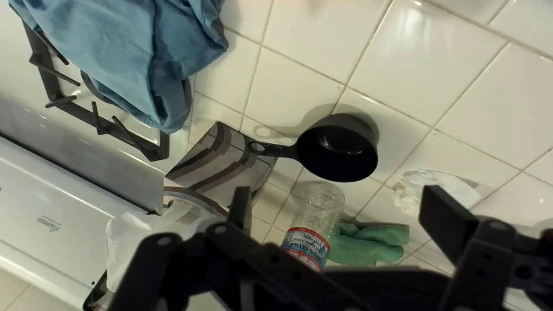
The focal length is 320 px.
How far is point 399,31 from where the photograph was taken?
324 mm

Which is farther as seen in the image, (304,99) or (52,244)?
(52,244)

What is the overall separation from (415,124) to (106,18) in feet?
1.234

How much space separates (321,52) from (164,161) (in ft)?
1.312

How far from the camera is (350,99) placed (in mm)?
390

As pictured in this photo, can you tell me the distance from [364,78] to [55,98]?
1.963ft

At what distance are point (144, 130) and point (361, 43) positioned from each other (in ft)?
1.381

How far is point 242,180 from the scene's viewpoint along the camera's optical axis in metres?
0.428

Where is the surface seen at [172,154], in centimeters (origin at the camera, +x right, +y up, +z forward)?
(-20.0, 0.6, 59.8)

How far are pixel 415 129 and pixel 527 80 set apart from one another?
11.4cm

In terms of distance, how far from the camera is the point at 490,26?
11.57 inches

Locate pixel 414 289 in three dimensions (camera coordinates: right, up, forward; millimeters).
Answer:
(38, -37, 88)

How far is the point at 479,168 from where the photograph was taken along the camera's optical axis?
383mm

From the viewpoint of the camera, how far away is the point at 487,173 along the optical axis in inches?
15.08

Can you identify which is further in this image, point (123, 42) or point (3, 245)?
point (3, 245)

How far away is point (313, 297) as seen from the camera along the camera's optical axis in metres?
0.075

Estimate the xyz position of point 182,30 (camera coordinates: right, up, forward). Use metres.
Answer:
(-0.112, 0.148, 0.370)

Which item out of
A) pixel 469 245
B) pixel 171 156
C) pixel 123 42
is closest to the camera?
pixel 469 245

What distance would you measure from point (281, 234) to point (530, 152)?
420mm

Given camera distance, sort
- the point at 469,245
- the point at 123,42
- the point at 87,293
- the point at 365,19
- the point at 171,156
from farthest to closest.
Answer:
the point at 171,156 → the point at 87,293 → the point at 123,42 → the point at 365,19 → the point at 469,245

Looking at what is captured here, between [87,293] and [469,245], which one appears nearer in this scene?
[469,245]

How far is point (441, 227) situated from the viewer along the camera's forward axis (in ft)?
0.461

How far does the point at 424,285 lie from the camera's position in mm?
89
